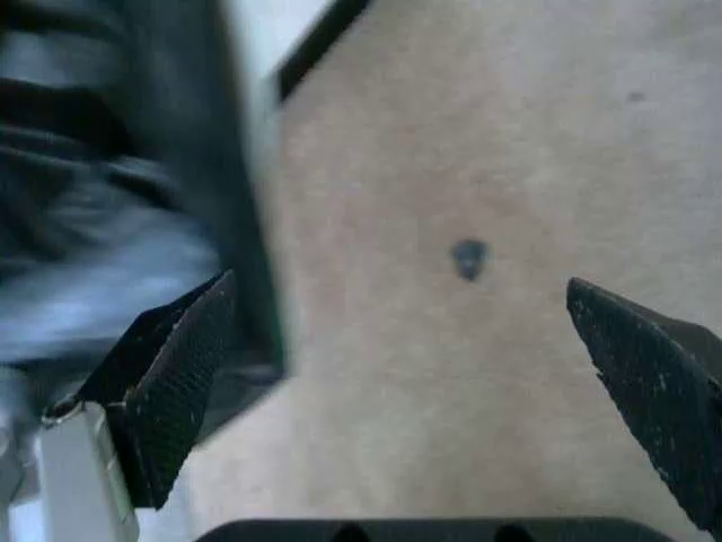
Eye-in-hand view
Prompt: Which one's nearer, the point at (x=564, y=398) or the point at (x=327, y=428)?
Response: point at (x=564, y=398)

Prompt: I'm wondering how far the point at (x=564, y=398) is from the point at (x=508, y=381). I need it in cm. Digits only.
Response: 6.2

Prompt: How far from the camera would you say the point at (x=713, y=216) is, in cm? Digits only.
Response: 37.5

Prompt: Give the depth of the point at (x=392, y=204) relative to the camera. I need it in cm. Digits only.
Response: 54.3

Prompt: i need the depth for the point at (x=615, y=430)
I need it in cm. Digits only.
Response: 39.9

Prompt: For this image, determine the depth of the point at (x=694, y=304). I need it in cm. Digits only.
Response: 37.7

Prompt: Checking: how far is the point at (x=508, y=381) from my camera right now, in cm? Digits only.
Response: 45.3

